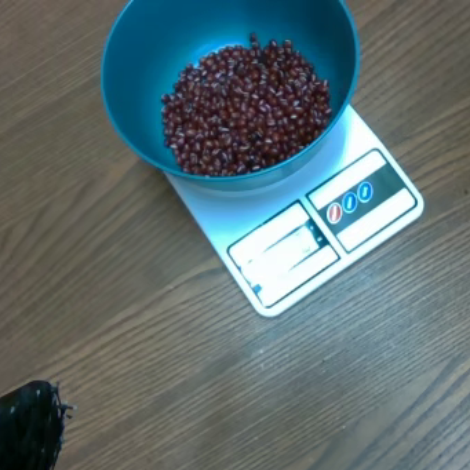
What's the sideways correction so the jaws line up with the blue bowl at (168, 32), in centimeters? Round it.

Estimate: 8 cm left.

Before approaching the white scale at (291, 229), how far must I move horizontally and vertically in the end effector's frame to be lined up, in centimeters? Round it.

You'd move 1 cm right and 6 cm down.

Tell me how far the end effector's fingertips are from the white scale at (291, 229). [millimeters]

I estimate 252 mm.

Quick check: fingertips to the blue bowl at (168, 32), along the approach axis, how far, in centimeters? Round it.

30 cm in the pointing direction.

